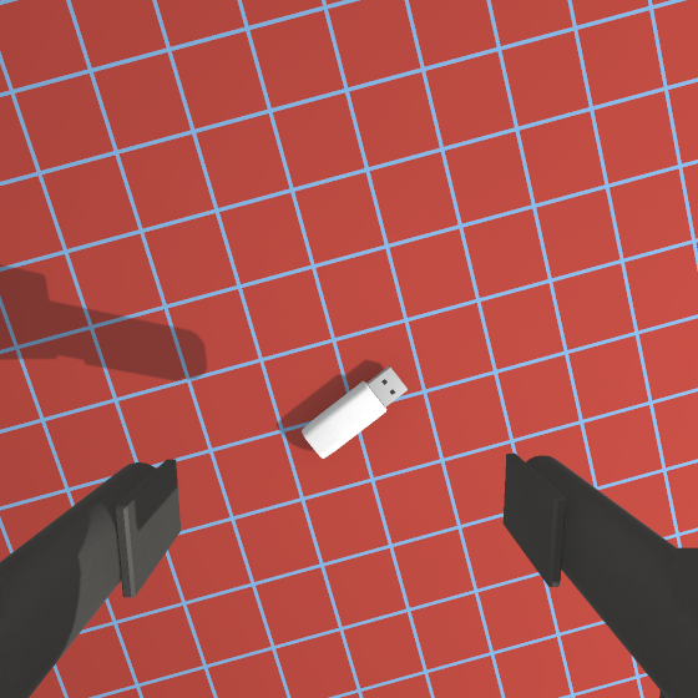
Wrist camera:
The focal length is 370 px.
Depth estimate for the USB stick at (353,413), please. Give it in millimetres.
It's 150 millimetres away.
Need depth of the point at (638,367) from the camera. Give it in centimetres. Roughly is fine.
It's roughly 16 centimetres from the lens.
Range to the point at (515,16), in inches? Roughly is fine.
The camera is 6 inches from the point at (515,16).
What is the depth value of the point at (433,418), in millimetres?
Close to 161 millimetres.
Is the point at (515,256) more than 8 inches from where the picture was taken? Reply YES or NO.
NO
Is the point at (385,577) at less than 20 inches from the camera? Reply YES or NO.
YES
